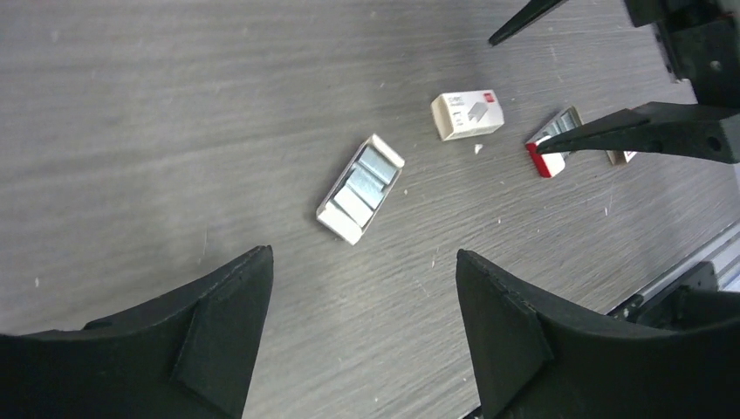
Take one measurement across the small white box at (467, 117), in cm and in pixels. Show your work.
True size ≈ 3.4 cm
Opposite edges: (463, 91), (471, 135)
Size in pixels = √((471 - 463)² + (135 - 91)²) = 45 px
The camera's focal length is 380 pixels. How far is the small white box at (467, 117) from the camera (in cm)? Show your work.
Distance = focal length × true size / size in pixels = 380 × 3.4 / 45 = 28.7 cm
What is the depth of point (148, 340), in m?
0.066
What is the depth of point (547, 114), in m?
0.357
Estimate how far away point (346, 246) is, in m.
0.245
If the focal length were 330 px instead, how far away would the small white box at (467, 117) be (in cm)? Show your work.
Distance = focal length × true size / size in pixels = 330 × 3.4 / 45 = 24.9 cm
